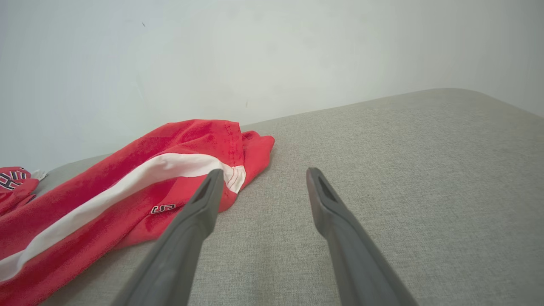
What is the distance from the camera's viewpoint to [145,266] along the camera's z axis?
0.198 feet

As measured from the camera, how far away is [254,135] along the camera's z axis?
31.9 centimetres

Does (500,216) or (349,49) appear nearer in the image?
(500,216)

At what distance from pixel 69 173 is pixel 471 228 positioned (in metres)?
0.669

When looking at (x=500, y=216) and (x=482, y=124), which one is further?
(x=482, y=124)

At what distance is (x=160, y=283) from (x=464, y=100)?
0.477 m

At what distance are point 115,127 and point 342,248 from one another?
0.802 meters

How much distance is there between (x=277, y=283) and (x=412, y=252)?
106 mm

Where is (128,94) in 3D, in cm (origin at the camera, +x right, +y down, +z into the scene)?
(-42.5, -22.3, 59.0)

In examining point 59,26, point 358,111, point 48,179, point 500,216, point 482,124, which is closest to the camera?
point 500,216

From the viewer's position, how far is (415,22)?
1.526 ft

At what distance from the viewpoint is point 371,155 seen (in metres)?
0.254

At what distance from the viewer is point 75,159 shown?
2.371 ft

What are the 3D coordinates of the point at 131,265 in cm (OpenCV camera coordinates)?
(-14.3, 9.5, 20.2)

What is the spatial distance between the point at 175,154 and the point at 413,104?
1.255ft

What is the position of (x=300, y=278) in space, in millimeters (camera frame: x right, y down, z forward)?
(20, 84, 161)

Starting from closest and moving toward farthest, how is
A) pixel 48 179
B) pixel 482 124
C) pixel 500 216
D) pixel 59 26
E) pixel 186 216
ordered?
1. pixel 186 216
2. pixel 500 216
3. pixel 482 124
4. pixel 48 179
5. pixel 59 26

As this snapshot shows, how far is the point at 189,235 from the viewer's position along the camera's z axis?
2.85 inches

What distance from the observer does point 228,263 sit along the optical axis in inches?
7.21

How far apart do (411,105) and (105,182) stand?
0.461m

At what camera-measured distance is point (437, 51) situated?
19.48 inches

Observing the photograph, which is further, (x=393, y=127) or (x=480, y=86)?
(x=480, y=86)

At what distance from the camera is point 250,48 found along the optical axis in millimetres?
515
